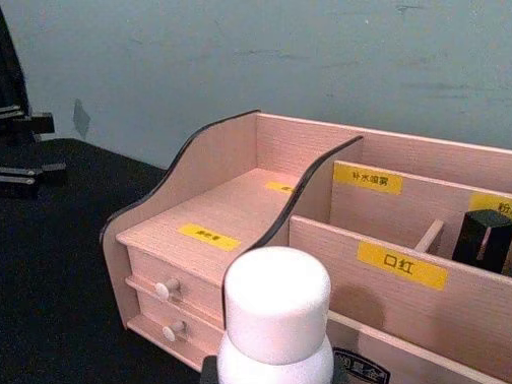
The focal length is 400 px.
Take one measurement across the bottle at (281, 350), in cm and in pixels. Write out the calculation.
Actual span ≈ 3.9 cm
Endpoints: (219, 353), (332, 348)
Span in pixels = sqrt((332 - 219)^2 + (353 - 348)^2) = 113 px
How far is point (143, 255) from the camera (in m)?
0.28
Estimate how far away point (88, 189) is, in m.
0.58
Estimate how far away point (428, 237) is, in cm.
24.1
